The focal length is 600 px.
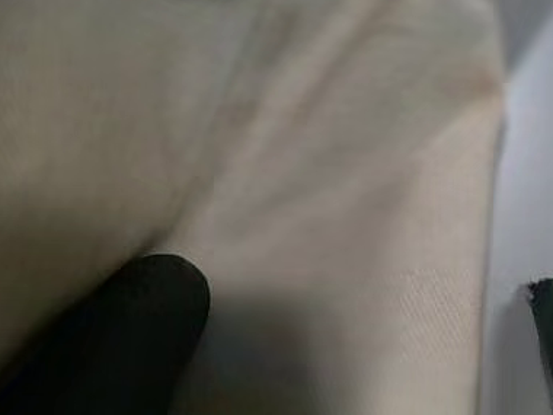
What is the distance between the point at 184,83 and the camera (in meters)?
0.09

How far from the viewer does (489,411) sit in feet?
0.30

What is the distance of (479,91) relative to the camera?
10.6 centimetres

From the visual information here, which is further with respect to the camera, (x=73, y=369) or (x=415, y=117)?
(x=415, y=117)

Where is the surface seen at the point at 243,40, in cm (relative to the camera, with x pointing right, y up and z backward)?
(-0.5, 2.4, -8.7)

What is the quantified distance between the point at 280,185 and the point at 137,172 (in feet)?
0.09

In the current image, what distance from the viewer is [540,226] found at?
10.0cm

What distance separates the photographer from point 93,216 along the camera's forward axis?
0.08 metres

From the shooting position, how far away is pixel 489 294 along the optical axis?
0.09 metres

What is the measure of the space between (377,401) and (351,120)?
0.157ft

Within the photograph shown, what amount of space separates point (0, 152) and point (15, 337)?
0.02 m

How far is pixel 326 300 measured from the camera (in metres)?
0.10

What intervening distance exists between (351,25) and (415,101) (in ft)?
0.06

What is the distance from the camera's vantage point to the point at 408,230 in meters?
0.10

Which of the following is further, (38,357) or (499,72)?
(499,72)

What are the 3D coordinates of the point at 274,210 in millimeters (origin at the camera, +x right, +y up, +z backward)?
(0, -1, -105)

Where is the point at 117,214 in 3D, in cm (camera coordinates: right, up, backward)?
(-2.2, -0.1, -8.3)

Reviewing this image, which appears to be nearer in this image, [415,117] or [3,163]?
[3,163]

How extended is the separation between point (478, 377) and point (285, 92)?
5.6 cm

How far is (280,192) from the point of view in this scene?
10.5 cm

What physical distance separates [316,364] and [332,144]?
0.04 m
